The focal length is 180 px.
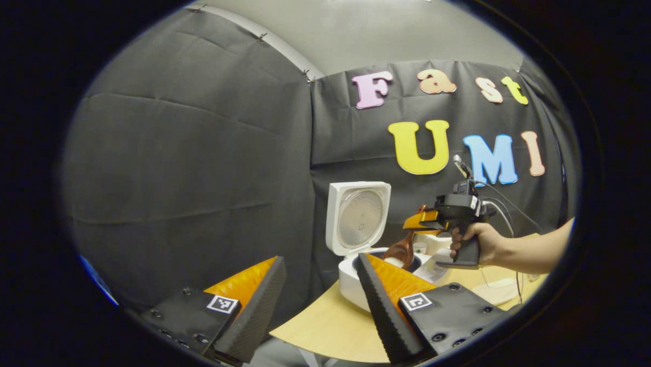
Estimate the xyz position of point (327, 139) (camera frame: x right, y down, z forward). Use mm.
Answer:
(14, -344, 1160)

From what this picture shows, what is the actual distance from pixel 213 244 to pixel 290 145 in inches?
30.01

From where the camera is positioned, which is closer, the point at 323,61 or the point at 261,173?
the point at 261,173

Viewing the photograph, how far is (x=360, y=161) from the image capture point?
104.3 cm

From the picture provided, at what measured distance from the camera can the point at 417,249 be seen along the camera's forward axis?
64.1 centimetres

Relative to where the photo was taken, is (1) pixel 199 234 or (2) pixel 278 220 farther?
(2) pixel 278 220

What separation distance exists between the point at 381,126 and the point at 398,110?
0.569ft

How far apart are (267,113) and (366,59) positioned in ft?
7.937

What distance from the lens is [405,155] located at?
36.01 inches

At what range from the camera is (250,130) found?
29.54 inches

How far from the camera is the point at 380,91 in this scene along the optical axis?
1.014 metres

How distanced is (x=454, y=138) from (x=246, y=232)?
1243 mm

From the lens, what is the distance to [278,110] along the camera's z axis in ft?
3.087

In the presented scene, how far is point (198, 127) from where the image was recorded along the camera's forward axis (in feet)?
1.647

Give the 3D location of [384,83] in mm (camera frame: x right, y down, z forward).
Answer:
(429, -809, 998)

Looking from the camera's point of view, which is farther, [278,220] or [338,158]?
[338,158]

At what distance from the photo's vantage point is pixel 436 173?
2.749ft
